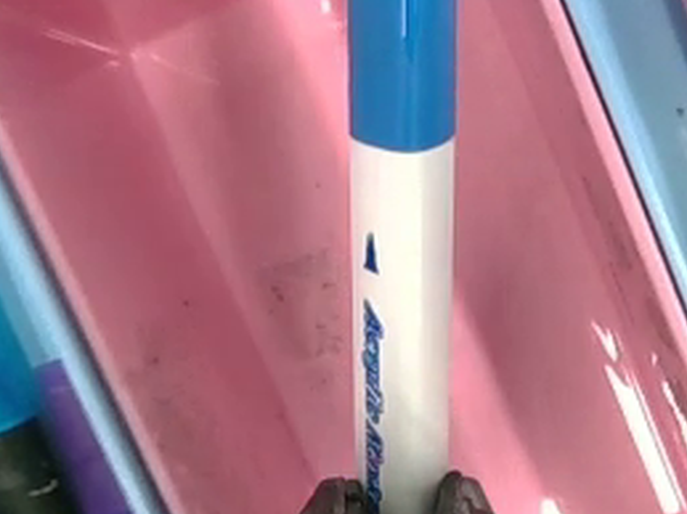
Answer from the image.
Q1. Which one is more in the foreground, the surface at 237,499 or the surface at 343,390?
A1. surface at 237,499

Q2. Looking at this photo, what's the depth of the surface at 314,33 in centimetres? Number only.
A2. 20.2

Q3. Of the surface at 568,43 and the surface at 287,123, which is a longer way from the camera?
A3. surface at 287,123

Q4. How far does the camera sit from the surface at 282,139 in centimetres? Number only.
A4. 20.4

